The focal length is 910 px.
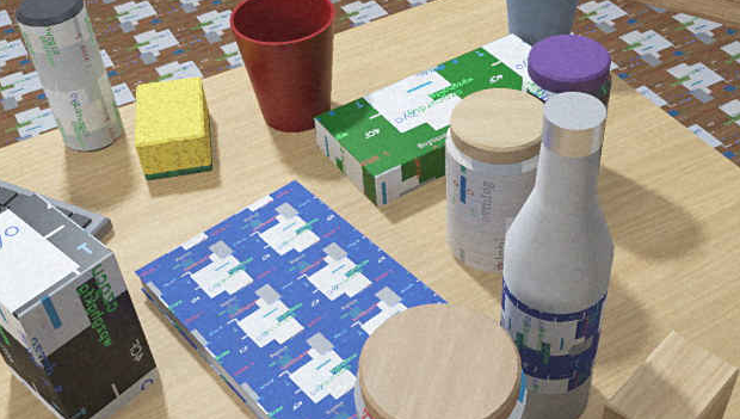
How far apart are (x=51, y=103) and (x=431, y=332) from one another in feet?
1.506

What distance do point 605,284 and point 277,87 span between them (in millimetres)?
373

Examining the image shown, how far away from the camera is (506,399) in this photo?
427 millimetres

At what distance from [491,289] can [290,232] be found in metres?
0.157

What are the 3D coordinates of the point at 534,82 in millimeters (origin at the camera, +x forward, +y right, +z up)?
(673, 122, 94)

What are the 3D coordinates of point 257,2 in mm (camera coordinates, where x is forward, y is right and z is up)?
(792, -97, 178)

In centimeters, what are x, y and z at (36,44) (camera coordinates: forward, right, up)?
(73.0, -26.3, 13.0)

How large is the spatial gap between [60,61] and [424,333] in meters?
0.432

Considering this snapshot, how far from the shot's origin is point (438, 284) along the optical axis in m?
0.668

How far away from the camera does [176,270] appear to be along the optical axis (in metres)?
0.669

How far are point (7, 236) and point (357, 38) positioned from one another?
454mm

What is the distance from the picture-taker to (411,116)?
76.3 cm

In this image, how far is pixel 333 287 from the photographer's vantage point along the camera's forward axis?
0.647m

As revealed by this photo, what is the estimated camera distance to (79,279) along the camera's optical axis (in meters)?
0.529

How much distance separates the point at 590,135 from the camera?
0.428 metres

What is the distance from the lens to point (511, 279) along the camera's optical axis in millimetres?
500

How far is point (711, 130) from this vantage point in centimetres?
184.4
